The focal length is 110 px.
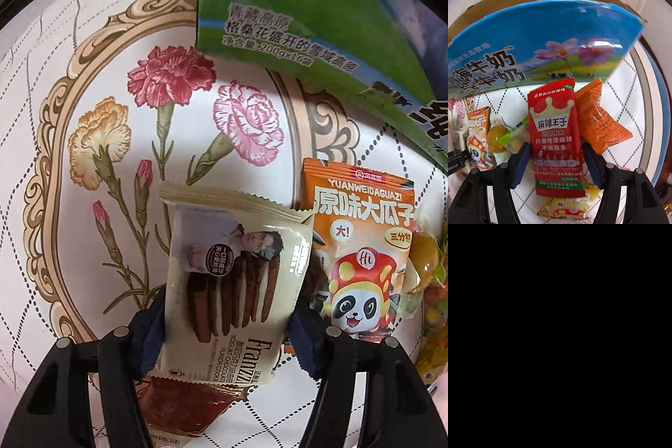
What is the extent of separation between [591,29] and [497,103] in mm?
152

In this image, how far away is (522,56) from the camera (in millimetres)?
80

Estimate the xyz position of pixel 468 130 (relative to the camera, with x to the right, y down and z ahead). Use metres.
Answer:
(-0.178, 0.034, 0.148)

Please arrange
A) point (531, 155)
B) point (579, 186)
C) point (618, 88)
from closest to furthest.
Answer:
1. point (579, 186)
2. point (531, 155)
3. point (618, 88)

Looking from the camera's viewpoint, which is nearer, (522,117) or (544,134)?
(544,134)

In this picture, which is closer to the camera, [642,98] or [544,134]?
[544,134]

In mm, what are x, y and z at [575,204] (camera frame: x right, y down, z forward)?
(25, 137, 113)

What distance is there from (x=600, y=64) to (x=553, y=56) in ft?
0.159

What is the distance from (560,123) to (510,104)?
86 mm

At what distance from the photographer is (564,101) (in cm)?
9.8

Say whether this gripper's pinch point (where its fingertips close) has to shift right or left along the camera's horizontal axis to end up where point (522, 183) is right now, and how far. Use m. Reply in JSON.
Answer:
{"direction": "left", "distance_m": 0.052}

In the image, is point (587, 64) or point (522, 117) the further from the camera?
point (522, 117)

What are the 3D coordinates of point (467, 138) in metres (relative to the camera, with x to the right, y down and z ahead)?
(-0.182, 0.051, 0.147)

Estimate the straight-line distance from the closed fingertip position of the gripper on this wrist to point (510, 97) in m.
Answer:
0.094

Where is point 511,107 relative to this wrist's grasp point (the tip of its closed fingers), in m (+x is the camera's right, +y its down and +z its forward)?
(-0.065, -0.049, 0.012)

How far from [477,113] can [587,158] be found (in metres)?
0.185

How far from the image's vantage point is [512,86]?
14.0 cm

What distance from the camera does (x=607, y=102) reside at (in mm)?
134

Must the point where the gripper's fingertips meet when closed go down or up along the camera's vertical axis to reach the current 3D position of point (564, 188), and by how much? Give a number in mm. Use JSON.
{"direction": "down", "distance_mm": 35}

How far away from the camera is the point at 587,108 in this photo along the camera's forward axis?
0.351 ft

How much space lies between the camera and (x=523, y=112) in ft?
0.452

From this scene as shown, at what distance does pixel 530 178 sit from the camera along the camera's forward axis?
0.420ft

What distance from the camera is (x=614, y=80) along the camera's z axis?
0.134m

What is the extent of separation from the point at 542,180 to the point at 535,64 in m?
0.119

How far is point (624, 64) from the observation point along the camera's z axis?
133 mm

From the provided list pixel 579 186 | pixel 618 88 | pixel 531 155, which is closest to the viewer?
pixel 579 186

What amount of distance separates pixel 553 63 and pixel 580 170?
104mm
